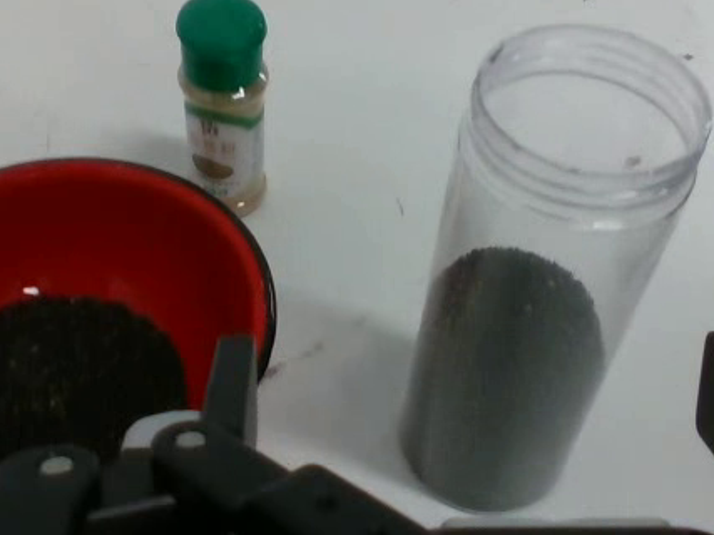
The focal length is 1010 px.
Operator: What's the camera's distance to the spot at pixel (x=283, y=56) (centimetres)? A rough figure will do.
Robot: 56 cm from the camera.
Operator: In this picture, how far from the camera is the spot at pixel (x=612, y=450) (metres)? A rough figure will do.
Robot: It's 0.41 m away.
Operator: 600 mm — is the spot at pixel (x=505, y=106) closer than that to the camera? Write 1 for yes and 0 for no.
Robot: 1
